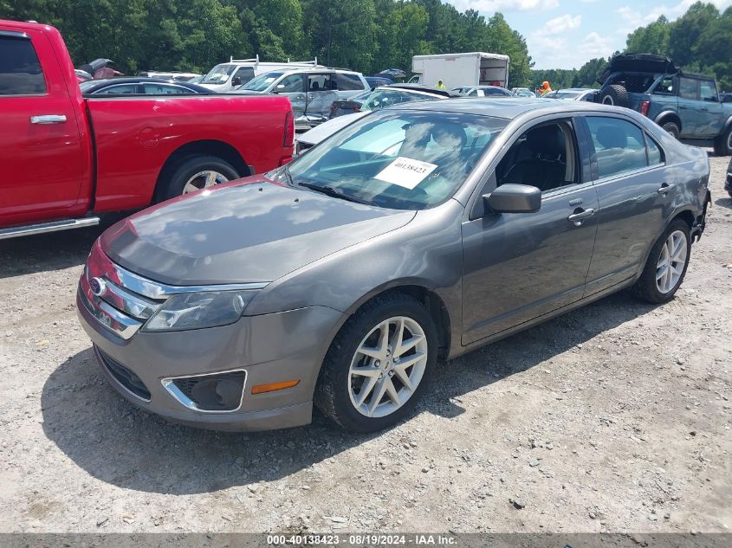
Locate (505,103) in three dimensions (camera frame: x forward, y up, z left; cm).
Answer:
(404, 115, -94)

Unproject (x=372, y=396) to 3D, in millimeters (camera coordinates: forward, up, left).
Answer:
(2998, -615, -35)

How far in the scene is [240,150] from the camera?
19.8ft

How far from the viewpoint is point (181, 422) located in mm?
2621

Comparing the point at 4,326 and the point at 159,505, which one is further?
the point at 4,326

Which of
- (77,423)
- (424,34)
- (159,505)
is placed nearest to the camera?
(159,505)

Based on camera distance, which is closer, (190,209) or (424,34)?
(190,209)

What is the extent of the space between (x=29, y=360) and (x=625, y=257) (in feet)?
13.1

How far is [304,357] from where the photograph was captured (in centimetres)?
264

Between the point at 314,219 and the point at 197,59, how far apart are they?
166 feet

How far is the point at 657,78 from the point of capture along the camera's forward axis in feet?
48.3

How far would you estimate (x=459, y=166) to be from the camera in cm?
340

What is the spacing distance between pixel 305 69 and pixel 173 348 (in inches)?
591

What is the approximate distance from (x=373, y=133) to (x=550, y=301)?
1604 mm

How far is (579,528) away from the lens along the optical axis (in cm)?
253

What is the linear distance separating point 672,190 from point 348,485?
3.38 m

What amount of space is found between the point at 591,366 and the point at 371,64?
69548mm

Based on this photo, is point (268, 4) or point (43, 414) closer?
point (43, 414)

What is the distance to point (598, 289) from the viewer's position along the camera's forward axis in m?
4.18

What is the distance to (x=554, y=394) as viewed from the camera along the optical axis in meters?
3.57

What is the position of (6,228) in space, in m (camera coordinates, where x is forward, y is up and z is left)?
(4.76, 0.36, 2.85)

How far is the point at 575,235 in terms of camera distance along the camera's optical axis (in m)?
3.77

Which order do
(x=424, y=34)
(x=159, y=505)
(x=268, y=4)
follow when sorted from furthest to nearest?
(x=424, y=34), (x=268, y=4), (x=159, y=505)
